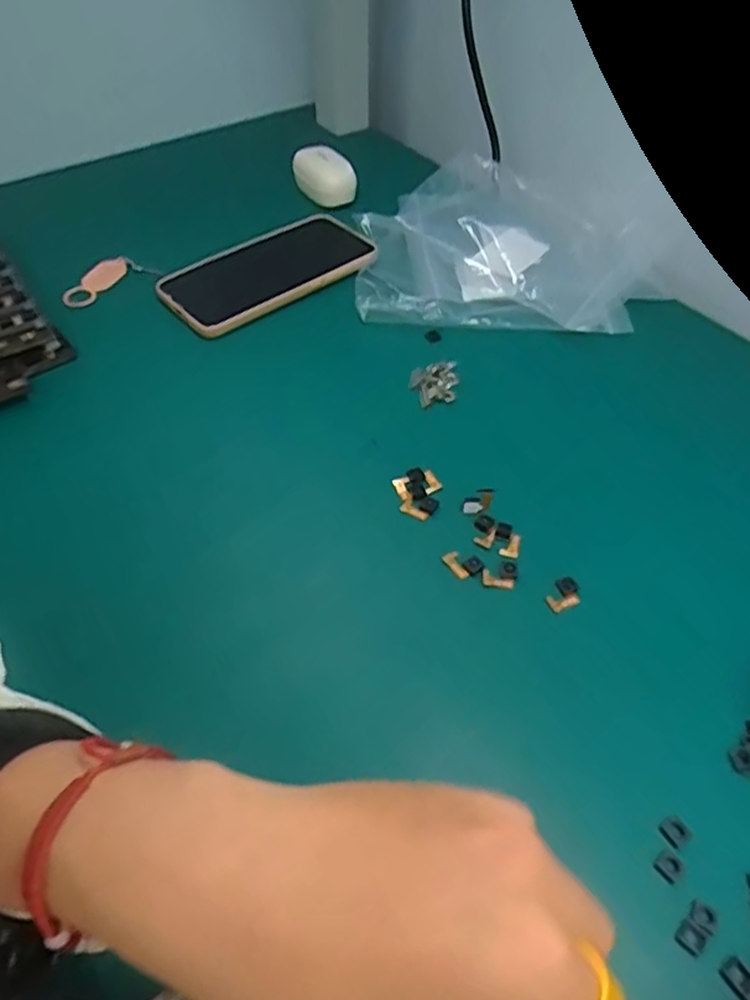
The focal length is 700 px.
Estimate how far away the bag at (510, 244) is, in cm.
53.5
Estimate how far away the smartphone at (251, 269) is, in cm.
53.1
